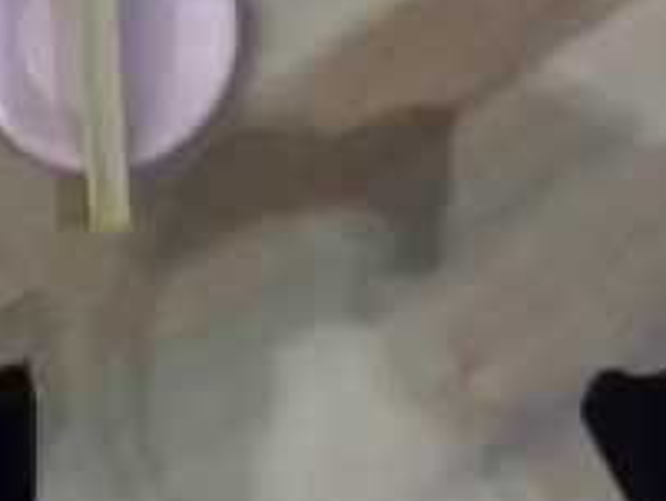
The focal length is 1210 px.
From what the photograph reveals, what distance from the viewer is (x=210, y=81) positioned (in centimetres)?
36.0

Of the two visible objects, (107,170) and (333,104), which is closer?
(107,170)

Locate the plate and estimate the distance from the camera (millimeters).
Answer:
[167,34], 356 millimeters

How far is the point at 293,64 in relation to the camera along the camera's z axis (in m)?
0.38

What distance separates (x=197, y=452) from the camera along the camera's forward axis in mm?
394

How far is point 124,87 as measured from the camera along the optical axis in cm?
35.6

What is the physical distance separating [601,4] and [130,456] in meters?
0.20

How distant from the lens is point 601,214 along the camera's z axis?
0.42m

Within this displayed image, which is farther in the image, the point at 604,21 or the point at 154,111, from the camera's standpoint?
the point at 604,21

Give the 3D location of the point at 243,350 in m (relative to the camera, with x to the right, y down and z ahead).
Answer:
(-0.029, 0.032, 0.392)

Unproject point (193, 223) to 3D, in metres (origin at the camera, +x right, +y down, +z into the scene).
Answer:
(-0.043, -0.008, 0.377)

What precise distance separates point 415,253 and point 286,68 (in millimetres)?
74

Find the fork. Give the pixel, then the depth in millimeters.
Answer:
[91,21], 338 millimeters

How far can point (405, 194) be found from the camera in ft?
1.31

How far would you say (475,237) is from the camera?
0.41 m

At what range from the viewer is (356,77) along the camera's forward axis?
0.39 m

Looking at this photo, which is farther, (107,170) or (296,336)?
(296,336)

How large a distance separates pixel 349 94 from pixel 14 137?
10.5cm

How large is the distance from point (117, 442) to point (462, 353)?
11.7cm
